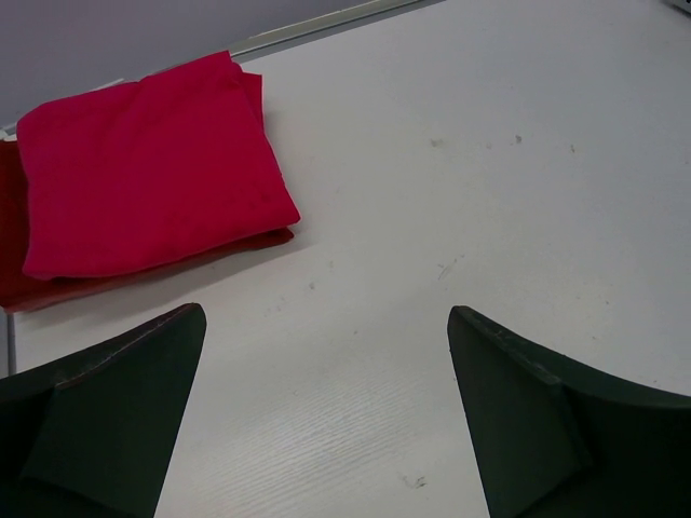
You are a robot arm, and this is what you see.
Operator: how about pixel (173, 195), is it farther than 88 cm from the camera
Robot: No.
Operator: Work out how far pixel (487, 19) is from the camera's viewpoint. I need it in cm.
Robot: Approximately 61.2 cm.
Operator: how far past pixel (530, 419) is pixel (37, 57), depth-wise
I need it in cm.
Robot: Approximately 43.5 cm.
Operator: depth from camera for pixel (635, 194)
I need it in cm.
Robot: Approximately 43.9 cm.
Operator: the depth at pixel (25, 167)? I need it in cm.
Robot: Approximately 38.7 cm.
Operator: distance from camera to pixel (190, 416)? I need it in cm.
Robot: Approximately 34.8 cm.
